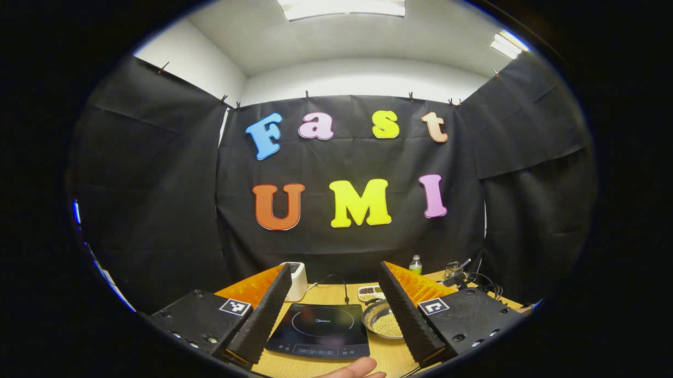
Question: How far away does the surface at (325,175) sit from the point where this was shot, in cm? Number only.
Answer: 99.8

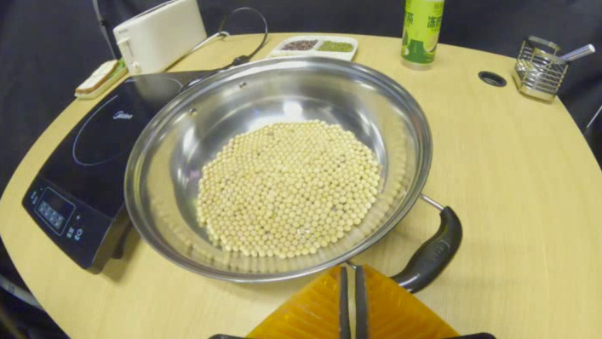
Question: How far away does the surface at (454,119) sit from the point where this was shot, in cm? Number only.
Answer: 32.3

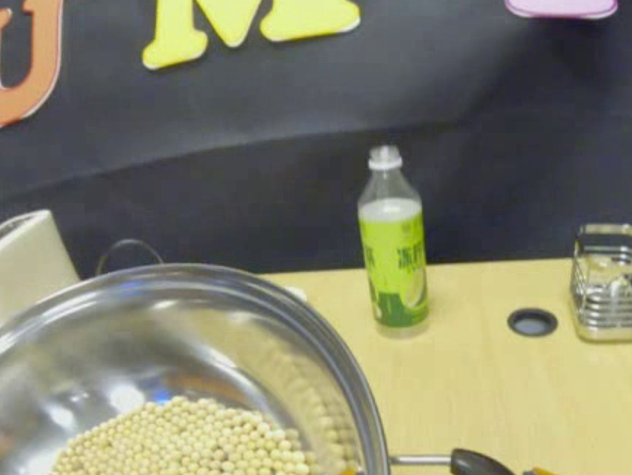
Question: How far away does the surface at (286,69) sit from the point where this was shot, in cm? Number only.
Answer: 69.0

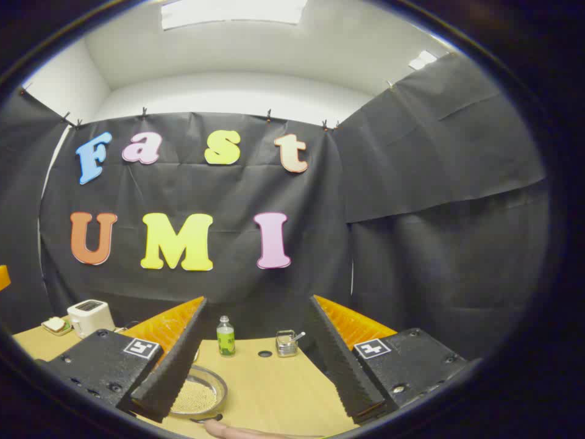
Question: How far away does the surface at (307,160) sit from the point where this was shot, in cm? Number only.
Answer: 114.9

